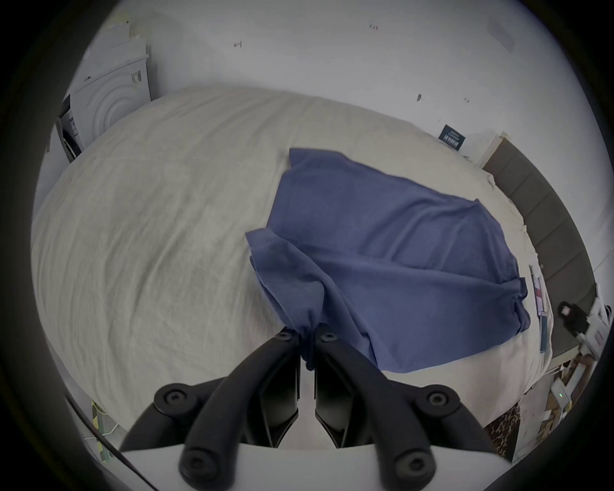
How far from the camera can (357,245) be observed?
0.22 metres

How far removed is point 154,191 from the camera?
0.21 m

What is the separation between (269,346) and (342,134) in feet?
1.56

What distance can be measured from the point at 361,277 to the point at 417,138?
741 mm

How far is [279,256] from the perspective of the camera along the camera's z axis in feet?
0.59

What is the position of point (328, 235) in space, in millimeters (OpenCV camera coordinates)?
(26, -13, 219)

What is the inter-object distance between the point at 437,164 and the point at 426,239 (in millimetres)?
412

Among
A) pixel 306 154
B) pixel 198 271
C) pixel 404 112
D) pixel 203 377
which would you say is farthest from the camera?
pixel 404 112

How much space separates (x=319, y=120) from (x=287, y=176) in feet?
1.01

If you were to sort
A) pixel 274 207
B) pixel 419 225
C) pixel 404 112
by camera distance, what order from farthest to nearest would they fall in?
1. pixel 404 112
2. pixel 419 225
3. pixel 274 207

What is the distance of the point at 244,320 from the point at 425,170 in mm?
525

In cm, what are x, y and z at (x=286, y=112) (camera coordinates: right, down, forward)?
(-6.2, -39.6, 44.0)

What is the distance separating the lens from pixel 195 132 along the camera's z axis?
1.037 feet

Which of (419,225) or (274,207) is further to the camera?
(419,225)

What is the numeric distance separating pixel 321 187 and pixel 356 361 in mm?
240

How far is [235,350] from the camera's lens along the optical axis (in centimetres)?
14.4

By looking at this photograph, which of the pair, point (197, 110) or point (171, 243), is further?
point (197, 110)

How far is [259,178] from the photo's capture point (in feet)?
0.85

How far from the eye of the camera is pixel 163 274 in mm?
163

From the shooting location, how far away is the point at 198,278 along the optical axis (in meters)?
0.17

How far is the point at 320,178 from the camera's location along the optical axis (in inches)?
10.74

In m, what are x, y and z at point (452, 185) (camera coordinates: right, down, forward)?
(0.422, -0.175, 0.399)

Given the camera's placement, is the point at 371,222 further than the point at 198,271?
Yes
